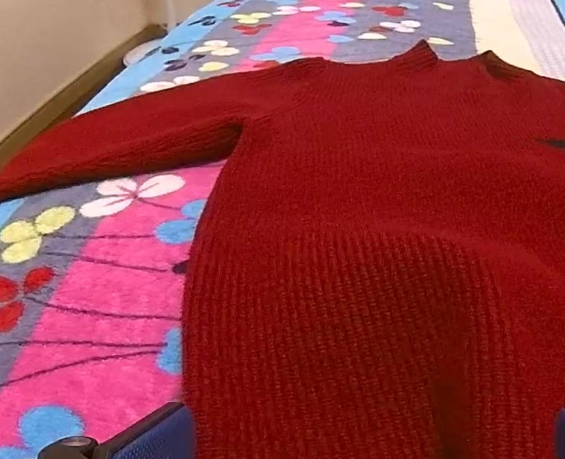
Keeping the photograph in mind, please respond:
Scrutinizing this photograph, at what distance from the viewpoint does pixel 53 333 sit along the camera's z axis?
0.277 m

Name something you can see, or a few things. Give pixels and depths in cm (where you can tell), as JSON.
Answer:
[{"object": "small red knitted sweater", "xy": [394, 238]}, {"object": "flowered bedspread", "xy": [44, 298], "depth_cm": 30.1}]

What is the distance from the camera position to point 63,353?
0.873 ft

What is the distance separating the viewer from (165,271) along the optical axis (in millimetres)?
316

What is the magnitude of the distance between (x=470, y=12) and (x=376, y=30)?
247 millimetres

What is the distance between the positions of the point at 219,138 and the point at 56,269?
162 millimetres

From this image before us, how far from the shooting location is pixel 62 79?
72.03 inches

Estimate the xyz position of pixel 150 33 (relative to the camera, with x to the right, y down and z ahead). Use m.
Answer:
(-0.605, -0.864, 2.313)

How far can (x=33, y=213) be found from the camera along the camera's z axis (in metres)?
0.375

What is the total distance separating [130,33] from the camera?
7.213 ft

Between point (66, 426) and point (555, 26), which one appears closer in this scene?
point (66, 426)

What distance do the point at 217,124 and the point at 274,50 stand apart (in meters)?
0.289

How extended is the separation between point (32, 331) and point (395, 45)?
579mm

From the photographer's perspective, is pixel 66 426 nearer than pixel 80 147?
Yes

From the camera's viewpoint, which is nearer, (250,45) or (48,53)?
(250,45)

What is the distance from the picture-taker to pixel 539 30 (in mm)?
814

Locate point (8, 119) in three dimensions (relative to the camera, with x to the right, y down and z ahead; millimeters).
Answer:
(-877, -355, 1589)

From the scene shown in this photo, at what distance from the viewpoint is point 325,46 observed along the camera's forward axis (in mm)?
685
